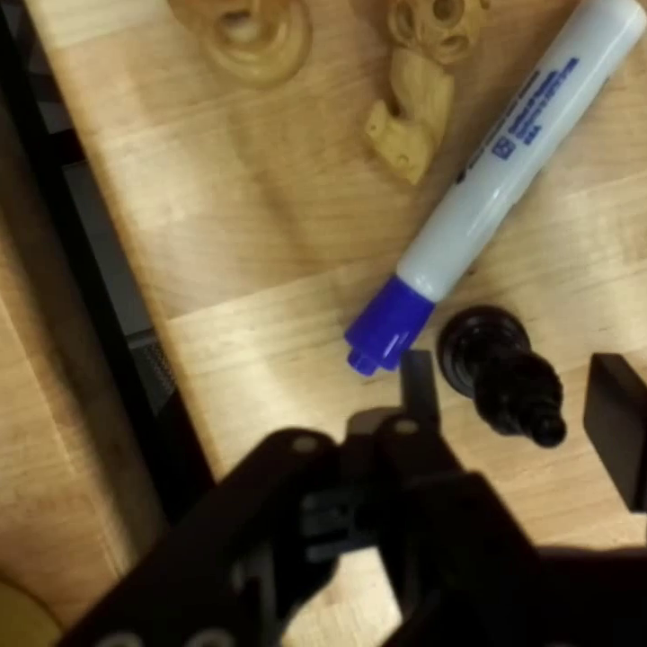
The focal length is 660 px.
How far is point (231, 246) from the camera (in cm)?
19.1
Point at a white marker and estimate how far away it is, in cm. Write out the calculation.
Position in the image: (590, 48)
Edges: (467, 165), (517, 201)
Size in pixels = sqrt((517 - 467)^2 + (201 - 165)^2) = 62 px
Real size: about 1.7 cm
Depth = focal length * real size / size in pixels = 660 * 1.7 / 62 = 18.1 cm
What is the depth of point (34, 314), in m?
0.20
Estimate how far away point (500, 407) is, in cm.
15.2
